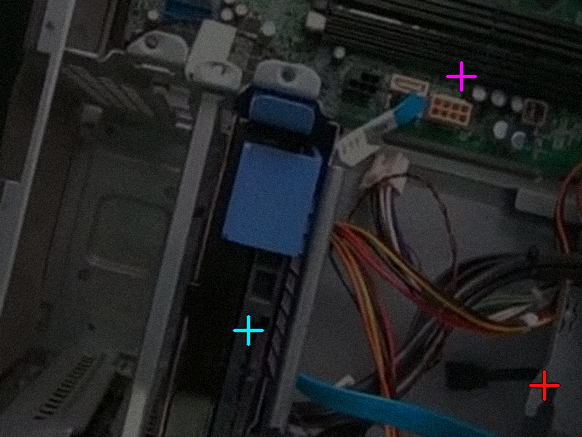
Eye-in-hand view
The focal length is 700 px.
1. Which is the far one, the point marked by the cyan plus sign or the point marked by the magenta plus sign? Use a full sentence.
Of the point marked by the cyan plus sign and the point marked by the magenta plus sign, the more remote from the camera is the point marked by the magenta plus sign.
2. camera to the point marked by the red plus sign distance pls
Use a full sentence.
Relative to the camera, the point marked by the red plus sign sits at a depth of 29.3 centimeters.
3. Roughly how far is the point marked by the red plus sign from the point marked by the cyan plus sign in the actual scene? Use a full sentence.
The direct distance between the point marked by the red plus sign and the point marked by the cyan plus sign works out to 16.2 centimeters.
